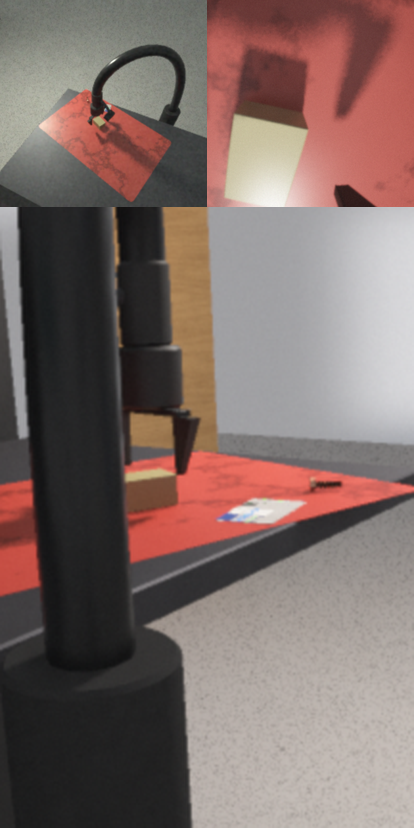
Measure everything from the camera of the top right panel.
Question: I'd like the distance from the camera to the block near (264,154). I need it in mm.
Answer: 100 mm

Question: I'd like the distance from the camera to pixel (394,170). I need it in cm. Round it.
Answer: 15 cm

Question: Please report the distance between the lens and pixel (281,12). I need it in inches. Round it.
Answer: 4 in

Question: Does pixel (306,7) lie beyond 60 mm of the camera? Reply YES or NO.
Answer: YES

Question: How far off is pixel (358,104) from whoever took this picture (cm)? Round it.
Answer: 13 cm

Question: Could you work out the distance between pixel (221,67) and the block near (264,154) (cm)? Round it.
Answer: 6 cm

